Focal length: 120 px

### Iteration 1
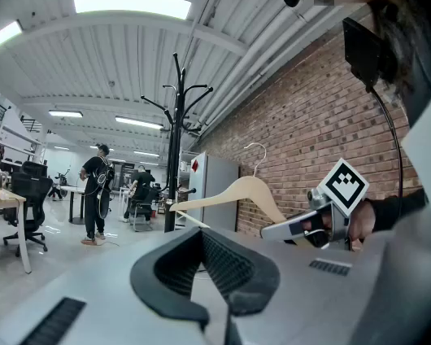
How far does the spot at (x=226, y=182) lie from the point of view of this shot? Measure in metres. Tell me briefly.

1.61 m or so.

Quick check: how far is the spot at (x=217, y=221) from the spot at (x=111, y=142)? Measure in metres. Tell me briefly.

Looks like 5.27 m.


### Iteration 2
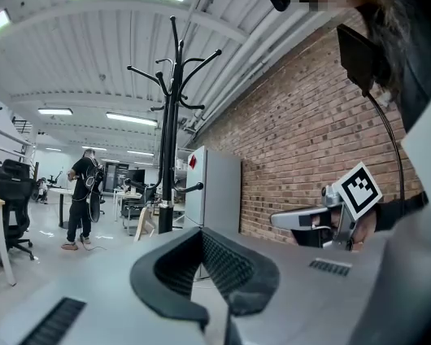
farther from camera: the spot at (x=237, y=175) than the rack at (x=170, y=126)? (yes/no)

yes

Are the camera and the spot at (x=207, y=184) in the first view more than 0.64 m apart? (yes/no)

yes

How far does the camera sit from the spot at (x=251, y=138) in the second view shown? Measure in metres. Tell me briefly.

About 1.54 m.

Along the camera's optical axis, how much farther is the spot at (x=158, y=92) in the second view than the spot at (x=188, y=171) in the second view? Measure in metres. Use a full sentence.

The spot at (x=158, y=92) in the second view is farther by 0.39 m.

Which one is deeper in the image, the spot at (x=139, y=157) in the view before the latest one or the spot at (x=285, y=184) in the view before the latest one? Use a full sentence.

That's the spot at (x=139, y=157) in the view before the latest one.

